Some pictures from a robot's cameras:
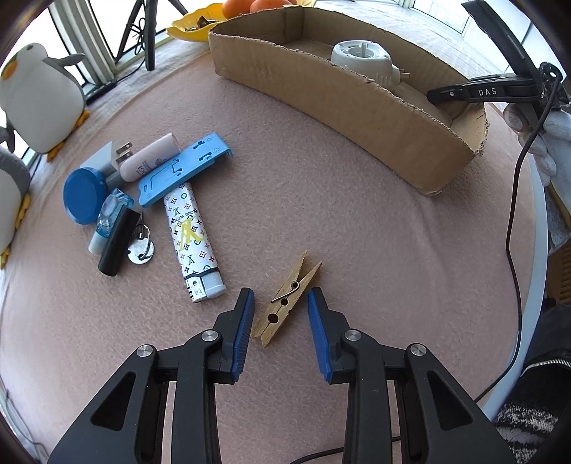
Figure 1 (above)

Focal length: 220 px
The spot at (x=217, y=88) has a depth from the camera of 0.19 metres.
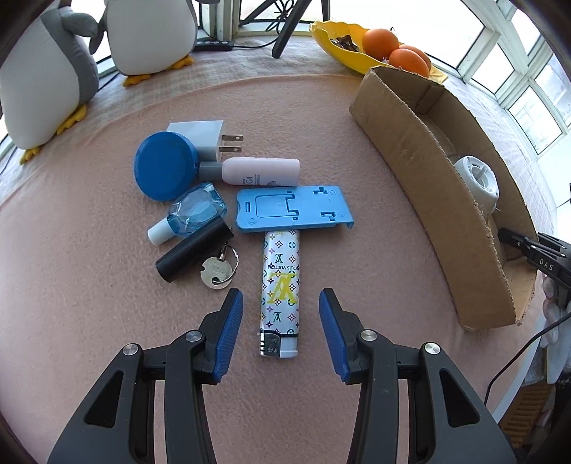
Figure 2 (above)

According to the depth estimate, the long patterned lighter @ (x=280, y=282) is 0.13 metres from the camera.
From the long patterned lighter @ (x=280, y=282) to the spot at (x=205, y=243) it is 0.05 metres.
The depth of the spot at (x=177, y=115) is 0.17 metres.
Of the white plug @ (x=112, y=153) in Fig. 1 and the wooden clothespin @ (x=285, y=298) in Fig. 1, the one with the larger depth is the white plug.
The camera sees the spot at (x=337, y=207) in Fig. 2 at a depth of 0.15 metres.
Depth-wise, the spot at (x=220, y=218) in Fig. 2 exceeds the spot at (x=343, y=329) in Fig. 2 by 0.04 metres.
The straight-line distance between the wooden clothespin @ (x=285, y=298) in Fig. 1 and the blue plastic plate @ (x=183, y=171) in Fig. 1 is 0.11 metres.
